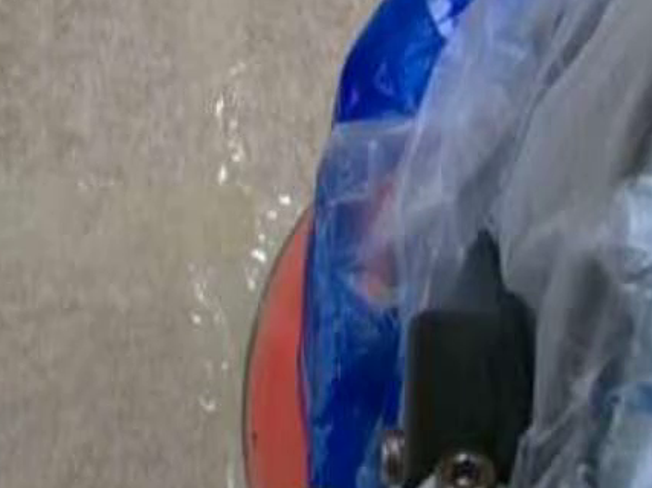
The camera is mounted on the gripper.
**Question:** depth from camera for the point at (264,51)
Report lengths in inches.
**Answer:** approx. 22.1 inches

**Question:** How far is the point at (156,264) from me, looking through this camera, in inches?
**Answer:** approx. 19.1 inches

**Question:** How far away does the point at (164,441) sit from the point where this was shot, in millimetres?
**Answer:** approx. 451 millimetres

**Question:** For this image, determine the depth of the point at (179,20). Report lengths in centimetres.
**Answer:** approx. 54.8 centimetres

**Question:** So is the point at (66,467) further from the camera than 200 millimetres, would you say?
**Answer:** yes

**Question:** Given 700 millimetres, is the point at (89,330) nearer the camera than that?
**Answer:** yes

